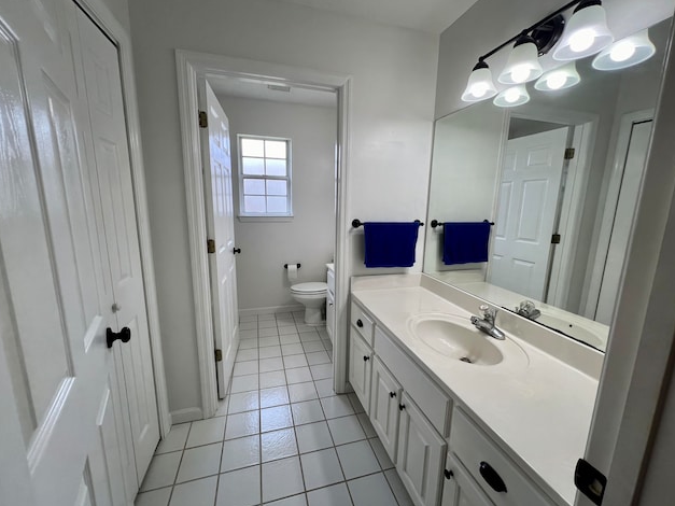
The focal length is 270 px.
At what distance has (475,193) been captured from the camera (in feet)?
5.26

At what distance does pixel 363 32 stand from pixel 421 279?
1.55 meters

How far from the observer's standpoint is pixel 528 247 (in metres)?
1.27

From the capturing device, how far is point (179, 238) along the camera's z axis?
59.2 inches

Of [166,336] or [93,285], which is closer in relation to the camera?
[93,285]

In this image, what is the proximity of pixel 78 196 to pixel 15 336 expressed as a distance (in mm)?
429

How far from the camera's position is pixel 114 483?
0.86m

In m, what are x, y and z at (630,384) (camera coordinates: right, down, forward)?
(0.39, 0.18, 0.36)

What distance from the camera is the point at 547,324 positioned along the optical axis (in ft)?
3.67

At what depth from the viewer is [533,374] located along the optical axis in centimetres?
96

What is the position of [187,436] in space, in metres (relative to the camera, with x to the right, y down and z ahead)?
(-0.88, 1.08, 1.60)

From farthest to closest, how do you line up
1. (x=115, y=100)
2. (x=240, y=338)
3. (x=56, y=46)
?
(x=240, y=338)
(x=115, y=100)
(x=56, y=46)

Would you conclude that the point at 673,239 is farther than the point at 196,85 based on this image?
No

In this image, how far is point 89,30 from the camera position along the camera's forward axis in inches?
39.1

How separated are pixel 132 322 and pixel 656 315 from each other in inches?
64.9

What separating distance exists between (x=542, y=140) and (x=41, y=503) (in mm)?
1808

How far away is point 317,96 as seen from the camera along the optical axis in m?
2.76

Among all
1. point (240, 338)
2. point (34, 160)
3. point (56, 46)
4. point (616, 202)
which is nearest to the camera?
point (34, 160)

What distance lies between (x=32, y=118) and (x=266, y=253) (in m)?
2.73

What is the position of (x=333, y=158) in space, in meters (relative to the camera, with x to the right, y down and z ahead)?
(-0.05, -1.11, 3.21)

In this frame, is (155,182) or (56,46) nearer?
(56,46)

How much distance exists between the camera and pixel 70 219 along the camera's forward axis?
24.5 inches

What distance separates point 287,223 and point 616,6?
9.16 ft
